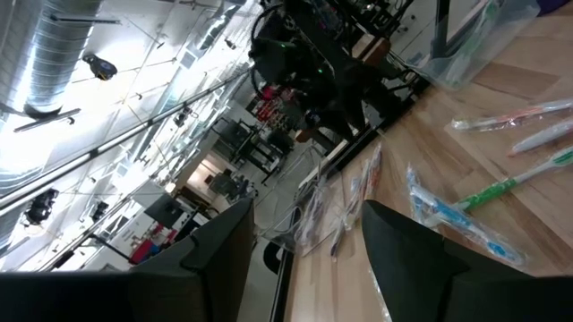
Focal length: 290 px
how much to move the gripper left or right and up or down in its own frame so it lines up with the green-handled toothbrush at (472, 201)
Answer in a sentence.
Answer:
The alignment correction needed for the green-handled toothbrush at (472, 201) in the gripper's frame is 0.205 m to the right and 0.101 m down.
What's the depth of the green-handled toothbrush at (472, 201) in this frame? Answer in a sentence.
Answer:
The camera is separated from the green-handled toothbrush at (472, 201) by 0.338 m.
